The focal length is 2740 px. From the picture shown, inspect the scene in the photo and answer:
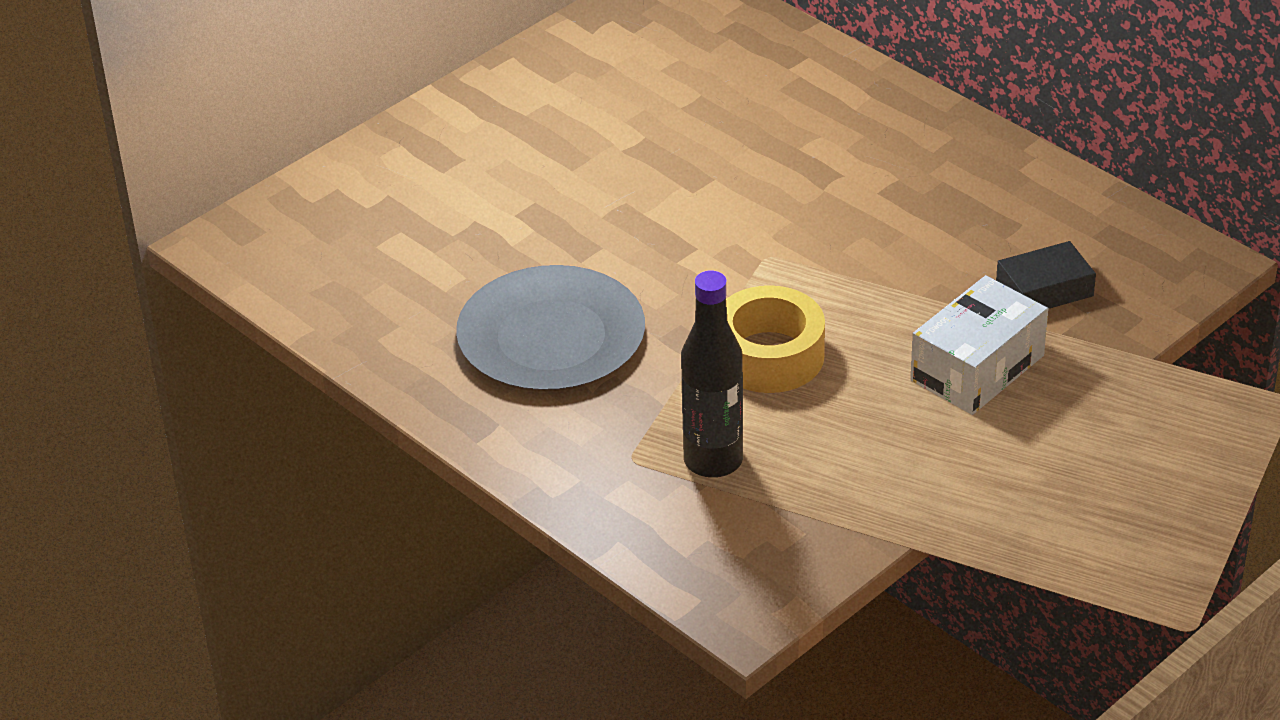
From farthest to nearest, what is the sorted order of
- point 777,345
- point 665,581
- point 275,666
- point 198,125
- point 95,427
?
point 95,427
point 275,666
point 198,125
point 777,345
point 665,581

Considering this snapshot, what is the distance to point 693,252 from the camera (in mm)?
3000

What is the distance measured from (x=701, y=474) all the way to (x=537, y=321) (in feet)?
0.957

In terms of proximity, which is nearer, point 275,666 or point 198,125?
point 198,125

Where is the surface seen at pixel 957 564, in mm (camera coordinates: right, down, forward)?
(426, 274, 3680)

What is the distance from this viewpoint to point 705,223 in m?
3.037

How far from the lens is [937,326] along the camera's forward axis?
279.5 centimetres

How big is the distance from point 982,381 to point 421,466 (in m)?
1.040

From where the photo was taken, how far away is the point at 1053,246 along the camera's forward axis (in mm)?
2938

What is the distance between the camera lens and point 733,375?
2655 millimetres

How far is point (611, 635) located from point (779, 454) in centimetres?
109.1

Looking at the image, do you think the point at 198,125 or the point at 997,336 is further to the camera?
the point at 198,125

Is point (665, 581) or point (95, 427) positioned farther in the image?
point (95, 427)

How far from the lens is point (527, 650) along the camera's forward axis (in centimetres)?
377.8

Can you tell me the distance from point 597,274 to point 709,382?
0.341 meters

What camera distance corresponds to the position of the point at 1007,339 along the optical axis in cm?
277.7

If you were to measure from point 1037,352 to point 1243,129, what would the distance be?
1.087 feet

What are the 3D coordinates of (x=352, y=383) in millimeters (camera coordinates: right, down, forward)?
(-299, 24, 2856)

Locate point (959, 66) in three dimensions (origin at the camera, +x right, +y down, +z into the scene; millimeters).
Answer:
(370, -340, 3179)

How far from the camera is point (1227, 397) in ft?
9.190

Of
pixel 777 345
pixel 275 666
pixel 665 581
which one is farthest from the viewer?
pixel 275 666

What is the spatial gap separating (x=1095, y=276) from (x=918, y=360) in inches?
9.39

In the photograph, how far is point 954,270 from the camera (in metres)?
2.965
